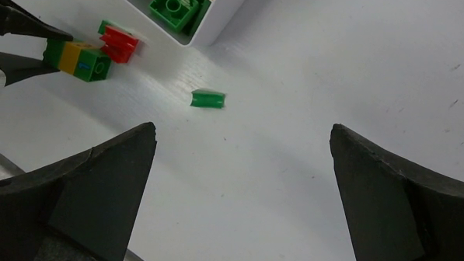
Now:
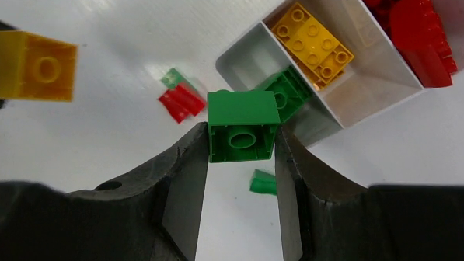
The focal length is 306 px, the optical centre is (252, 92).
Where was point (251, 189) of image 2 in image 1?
[192, 104]
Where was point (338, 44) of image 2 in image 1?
out of view
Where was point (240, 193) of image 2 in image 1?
[188, 112]
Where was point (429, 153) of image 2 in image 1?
[352, 36]
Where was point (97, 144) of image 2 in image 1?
[67, 97]
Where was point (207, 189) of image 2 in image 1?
[162, 117]
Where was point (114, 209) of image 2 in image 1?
on the gripper
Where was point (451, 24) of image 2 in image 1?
out of view
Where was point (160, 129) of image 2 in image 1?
[111, 72]
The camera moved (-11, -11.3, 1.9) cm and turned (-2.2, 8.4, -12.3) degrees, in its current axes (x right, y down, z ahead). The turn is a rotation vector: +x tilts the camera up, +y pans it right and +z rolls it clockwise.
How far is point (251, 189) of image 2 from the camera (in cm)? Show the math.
Match in image 1: (192, 104)
Lens distortion: small
With the camera's turn undone = (192, 104) rotated by (2.2, -8.4, 12.3) degrees = (144, 74)
Shift in y = 74 - 189 = -115 px
Pixels from centre = 74 - 92 = -18 px
Depth = (focal length * move down - pixels from centre * move ahead) / shift = (306 * (-11.3) - (-18) * 1.9) / (-115) = (-3457.8 - (-34.2)) / (-115) = -3423.6 / (-115) = 29.8 cm
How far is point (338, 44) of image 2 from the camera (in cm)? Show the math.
Match in image 1: out of view, so can't triangulate
Depth by eye ~ 24.4 cm
